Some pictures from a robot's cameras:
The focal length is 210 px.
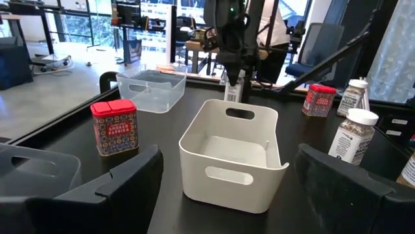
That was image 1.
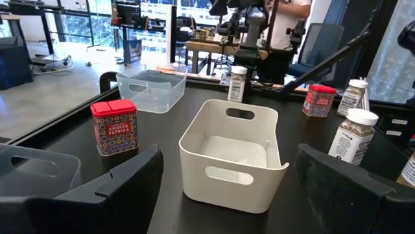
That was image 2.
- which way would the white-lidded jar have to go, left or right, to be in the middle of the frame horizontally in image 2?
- left
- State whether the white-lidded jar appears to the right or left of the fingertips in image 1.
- right
